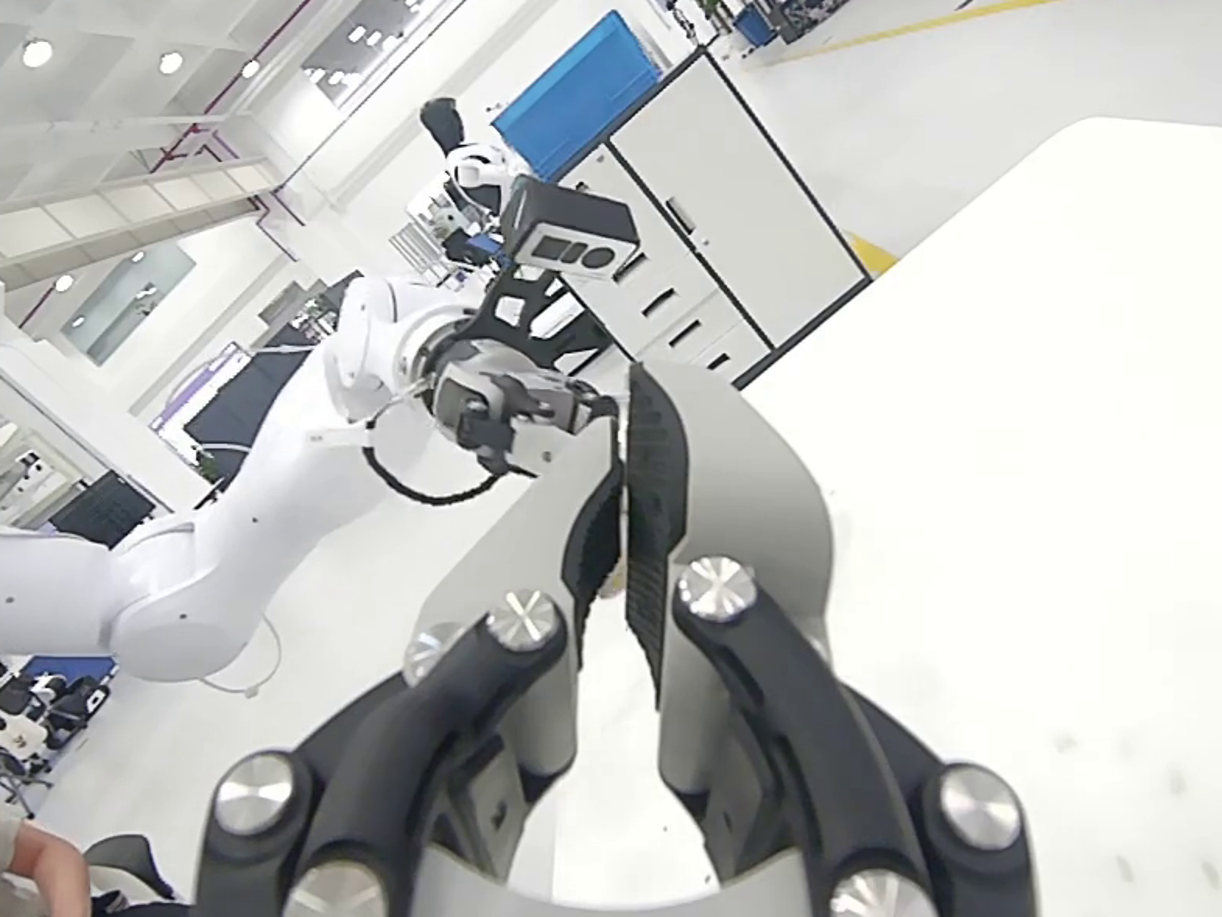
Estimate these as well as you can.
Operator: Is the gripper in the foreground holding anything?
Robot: No, nothing seems to be held
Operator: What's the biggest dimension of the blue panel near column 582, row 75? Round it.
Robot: 0.5m
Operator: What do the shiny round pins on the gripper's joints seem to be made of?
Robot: Silvery metal
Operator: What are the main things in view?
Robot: A gripper, a white robot arm with a camera-like device, a white tabletop, a cabinet, a blue bin-like object and part of a person's hand are in view.
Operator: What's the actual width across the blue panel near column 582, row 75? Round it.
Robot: 0.3m
